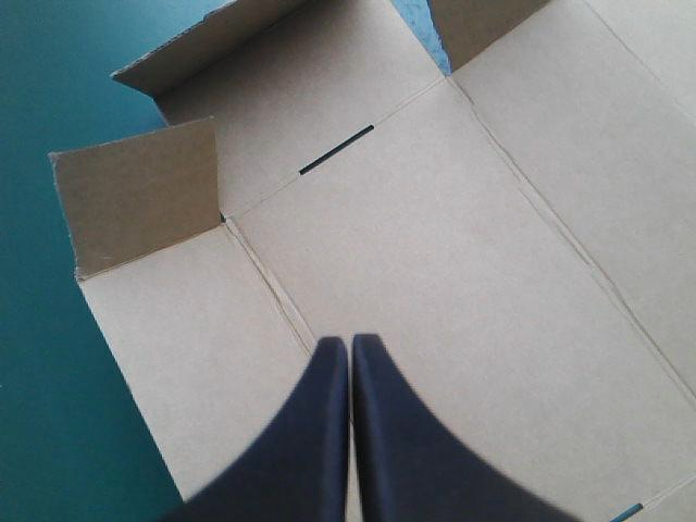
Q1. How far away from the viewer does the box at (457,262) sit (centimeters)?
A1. 34 centimeters

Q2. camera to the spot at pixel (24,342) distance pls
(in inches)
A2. 14 inches

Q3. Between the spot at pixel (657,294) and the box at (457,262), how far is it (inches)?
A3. 5 inches

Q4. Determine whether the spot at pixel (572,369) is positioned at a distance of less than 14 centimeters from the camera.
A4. no

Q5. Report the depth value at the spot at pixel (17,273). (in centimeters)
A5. 38 centimeters

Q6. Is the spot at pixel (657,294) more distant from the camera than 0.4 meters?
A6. no

